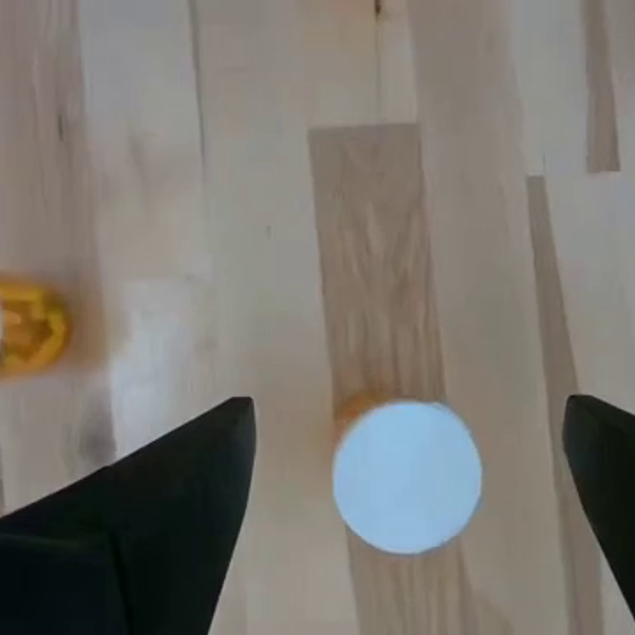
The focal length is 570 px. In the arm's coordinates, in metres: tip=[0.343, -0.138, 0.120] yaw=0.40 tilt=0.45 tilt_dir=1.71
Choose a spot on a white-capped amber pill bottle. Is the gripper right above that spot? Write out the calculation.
White-capped amber pill bottle: pixel (406, 475)
Spot straight below the gripper: (373, 404)
Error right in the image ≈ 0.009 m
Error up in the image ≈ -0.021 m
Image right, in the arm's axes = (cos(yaw), sin(yaw)) = (cos(0.40), sin(0.40)) = (0.921, 0.389)
Image up, in the arm's axes = (-sin(yaw), cos(yaw)) = (-0.389, 0.921)
Move = error right · image right + error up · image up = 0.009 · (0.921, 0.389) + (-0.021) · (-0.389, 0.921) = (0.016, -0.016) m
New position = tip + move = (0.343, -0.138) + (0.016, -0.016) = (0.359, -0.154) m
Distance to move = √(0.016² + (-0.016)²) = 0.023 m
Lined up (within 0.02 m)? 0.023 ≥ 0.02, so no
